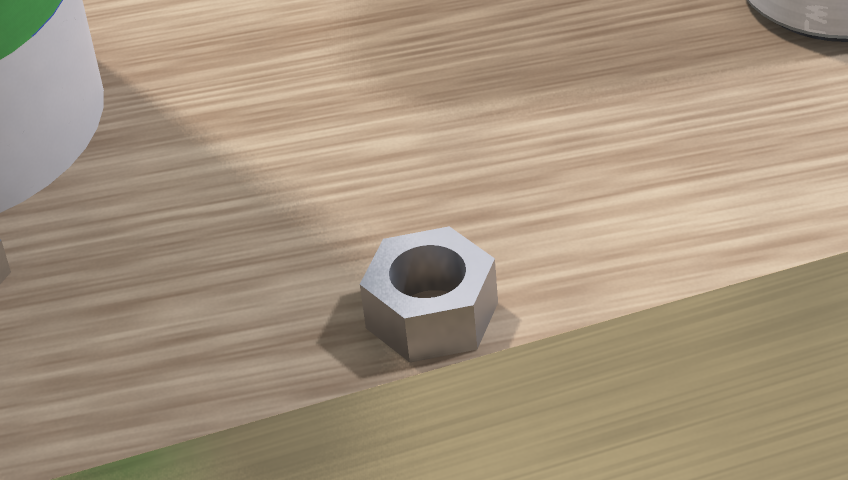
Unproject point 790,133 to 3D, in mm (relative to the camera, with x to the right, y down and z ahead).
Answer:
(87, -25, 476)

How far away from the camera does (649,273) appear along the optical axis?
44.4 cm

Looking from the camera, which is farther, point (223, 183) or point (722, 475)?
point (223, 183)

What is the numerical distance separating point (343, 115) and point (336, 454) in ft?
0.402

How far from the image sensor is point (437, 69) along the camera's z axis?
1.657ft

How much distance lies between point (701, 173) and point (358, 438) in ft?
0.385

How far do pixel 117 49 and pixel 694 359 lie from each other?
0.192 meters

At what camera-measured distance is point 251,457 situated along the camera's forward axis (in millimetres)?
397

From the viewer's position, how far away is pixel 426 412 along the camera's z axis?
40.2 cm

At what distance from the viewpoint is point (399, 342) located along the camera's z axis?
0.428m

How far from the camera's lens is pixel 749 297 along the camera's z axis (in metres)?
0.419

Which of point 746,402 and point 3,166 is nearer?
point 746,402

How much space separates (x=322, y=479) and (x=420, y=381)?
3.1cm

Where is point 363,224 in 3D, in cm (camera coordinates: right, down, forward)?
(-1.4, -0.4, 46.4)

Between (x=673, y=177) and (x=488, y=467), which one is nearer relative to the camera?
(x=488, y=467)

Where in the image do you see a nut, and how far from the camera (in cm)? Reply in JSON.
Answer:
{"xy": [423, 272], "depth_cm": 44.2}

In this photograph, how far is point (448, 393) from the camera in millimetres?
406

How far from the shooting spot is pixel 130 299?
17.77 inches
